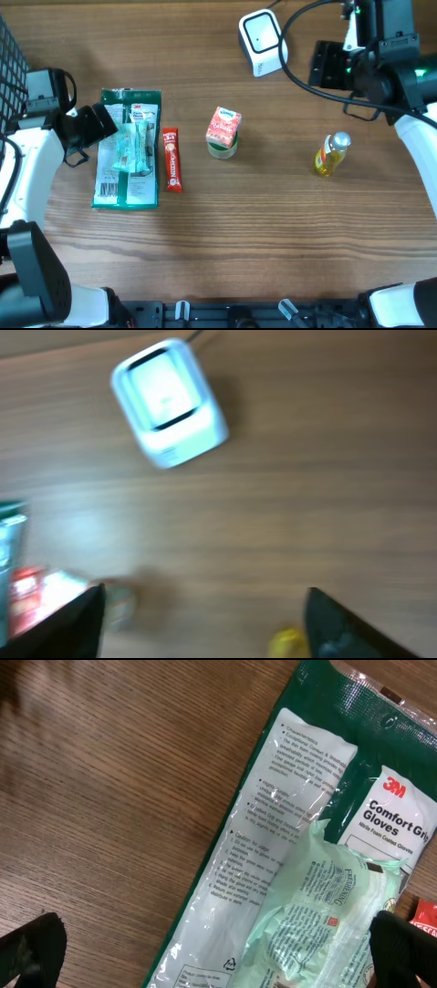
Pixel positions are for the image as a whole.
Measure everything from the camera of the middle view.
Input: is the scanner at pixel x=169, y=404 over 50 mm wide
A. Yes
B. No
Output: A. Yes
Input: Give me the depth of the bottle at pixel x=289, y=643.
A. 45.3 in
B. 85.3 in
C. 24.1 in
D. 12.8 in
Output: D. 12.8 in
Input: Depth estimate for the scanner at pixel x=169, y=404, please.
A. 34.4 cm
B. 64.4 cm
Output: A. 34.4 cm
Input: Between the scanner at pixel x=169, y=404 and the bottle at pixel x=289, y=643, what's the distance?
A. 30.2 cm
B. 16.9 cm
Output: A. 30.2 cm
